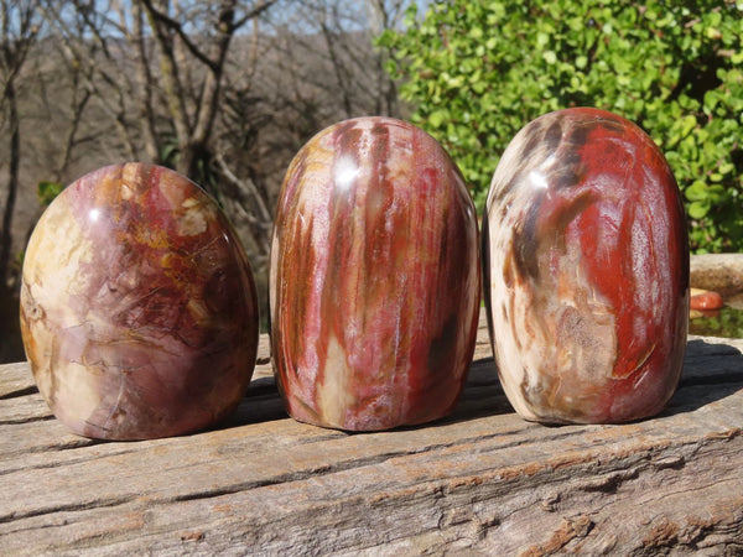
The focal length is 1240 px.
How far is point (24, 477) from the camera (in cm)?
46.3
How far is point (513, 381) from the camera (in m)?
0.503
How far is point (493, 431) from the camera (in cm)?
49.7
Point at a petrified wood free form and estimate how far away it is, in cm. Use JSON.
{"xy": [585, 271], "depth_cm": 48.0}
